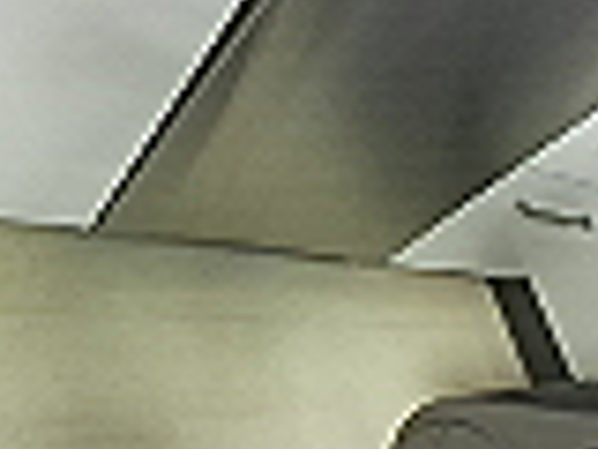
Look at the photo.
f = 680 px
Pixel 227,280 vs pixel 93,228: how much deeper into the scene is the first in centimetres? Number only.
21.1
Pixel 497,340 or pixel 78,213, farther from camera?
pixel 497,340
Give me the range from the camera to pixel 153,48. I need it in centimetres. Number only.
76.2
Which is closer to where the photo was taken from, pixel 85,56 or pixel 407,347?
pixel 85,56
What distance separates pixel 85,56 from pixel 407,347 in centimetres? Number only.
96.6
